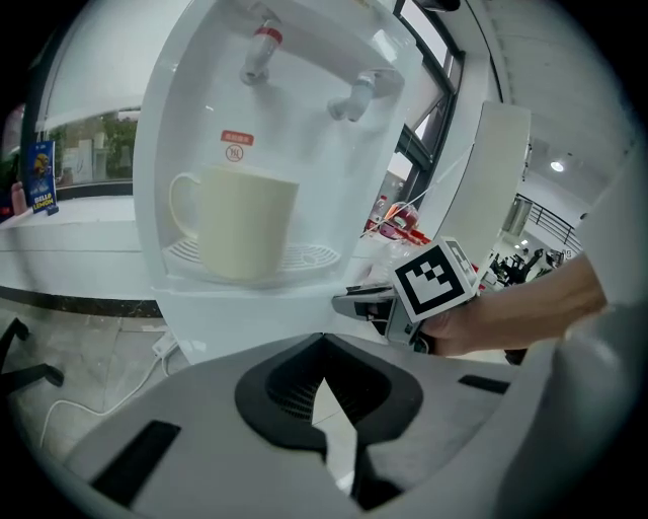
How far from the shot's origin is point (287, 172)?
0.170m

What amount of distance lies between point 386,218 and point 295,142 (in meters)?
0.929

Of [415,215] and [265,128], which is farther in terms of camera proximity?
[415,215]

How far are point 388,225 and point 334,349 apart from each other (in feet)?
3.149

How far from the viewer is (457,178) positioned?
2.778ft

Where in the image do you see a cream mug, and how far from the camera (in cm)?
(238,223), 9.7 cm

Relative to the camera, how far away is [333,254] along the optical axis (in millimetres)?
244

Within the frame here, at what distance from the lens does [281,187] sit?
98 millimetres

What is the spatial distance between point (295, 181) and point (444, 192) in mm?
1291

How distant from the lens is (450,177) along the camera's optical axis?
2.889 ft

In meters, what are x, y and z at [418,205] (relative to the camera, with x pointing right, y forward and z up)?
(0.777, 1.088, 0.443)

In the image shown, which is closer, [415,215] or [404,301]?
[404,301]

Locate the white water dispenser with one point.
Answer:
(253,122)

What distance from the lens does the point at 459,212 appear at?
0.882 metres

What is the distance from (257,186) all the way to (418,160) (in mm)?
1347

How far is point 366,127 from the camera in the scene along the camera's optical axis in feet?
0.562

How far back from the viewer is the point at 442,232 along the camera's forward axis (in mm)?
994

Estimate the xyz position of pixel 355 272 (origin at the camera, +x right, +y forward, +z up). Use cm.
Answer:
(17.1, 78.5, -6.5)

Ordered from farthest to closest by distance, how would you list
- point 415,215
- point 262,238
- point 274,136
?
point 415,215 > point 274,136 > point 262,238
